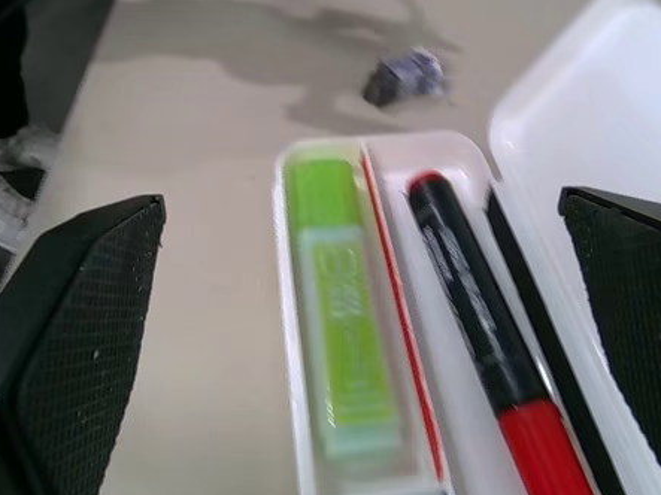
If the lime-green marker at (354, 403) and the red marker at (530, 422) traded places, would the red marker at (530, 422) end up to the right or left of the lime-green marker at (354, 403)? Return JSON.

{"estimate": "left"}

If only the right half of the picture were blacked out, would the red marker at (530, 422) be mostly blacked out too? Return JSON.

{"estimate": "yes"}

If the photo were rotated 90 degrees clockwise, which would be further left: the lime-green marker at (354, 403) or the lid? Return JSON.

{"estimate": "the lime-green marker"}

